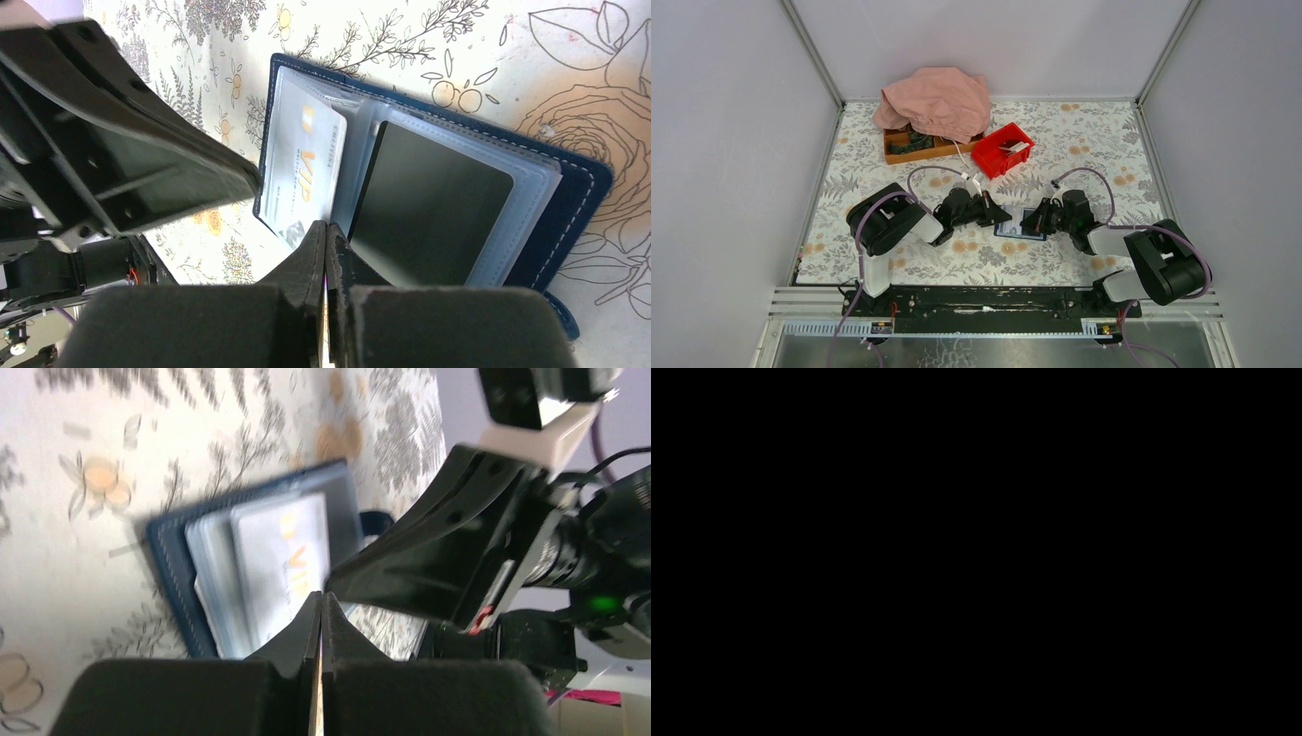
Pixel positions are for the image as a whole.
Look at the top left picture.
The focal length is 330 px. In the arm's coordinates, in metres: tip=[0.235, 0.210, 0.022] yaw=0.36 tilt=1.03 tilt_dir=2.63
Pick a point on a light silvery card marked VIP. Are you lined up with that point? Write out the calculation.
Light silvery card marked VIP: pixel (306, 165)
Going straight down, the gripper lands at: (353, 221)
Error right in the image ≈ -0.011 m
Error up in the image ≈ 0.028 m
Image right, in the arm's axes = (cos(yaw), sin(yaw)) = (cos(0.36), sin(0.36)) = (0.936, 0.352)
Image up, in the arm's axes = (-sin(yaw), cos(yaw)) = (-0.352, 0.936)
Move = error right · image right + error up · image up = -0.011 · (0.936, 0.352) + 0.028 · (-0.352, 0.936) = (-0.020, 0.022) m
Target = tip + move = (0.235, 0.210) + (-0.020, 0.022) = (0.215, 0.232) m
Distance to move = √((-0.020)² + 0.022²) = 0.030 m
Lined up (within 0.02 m)? 0.030 ≥ 0.02, so no
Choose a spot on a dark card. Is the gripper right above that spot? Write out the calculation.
Dark card: pixel (429, 203)
Going straight down, the gripper lands at: (353, 221)
Error right in the image ≈ 0.046 m
Error up in the image ≈ 0.018 m
Image right, in the arm's axes = (cos(yaw), sin(yaw)) = (cos(0.36), sin(0.36)) = (0.936, 0.352)
Image up, in the arm's axes = (-sin(yaw), cos(yaw)) = (-0.352, 0.936)
Move = error right · image right + error up · image up = 0.046 · (0.936, 0.352) + 0.018 · (-0.352, 0.936) = (0.037, 0.033) m
Target = tip + move = (0.235, 0.210) + (0.037, 0.033) = (0.272, 0.243) m
Distance to move = √(0.037² + 0.033²) = 0.050 m
Lined up (within 0.02 m)? 0.050 ≥ 0.02, so no
